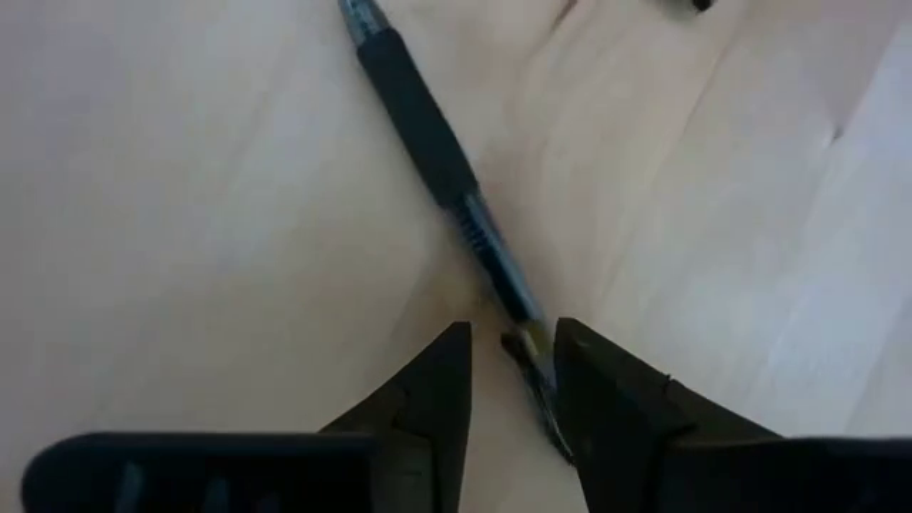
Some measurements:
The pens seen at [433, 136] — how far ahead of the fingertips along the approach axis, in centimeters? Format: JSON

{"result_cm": 0.9}

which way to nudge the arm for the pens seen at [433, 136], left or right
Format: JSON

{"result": "left"}

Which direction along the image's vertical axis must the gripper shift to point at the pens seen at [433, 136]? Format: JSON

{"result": "up"}

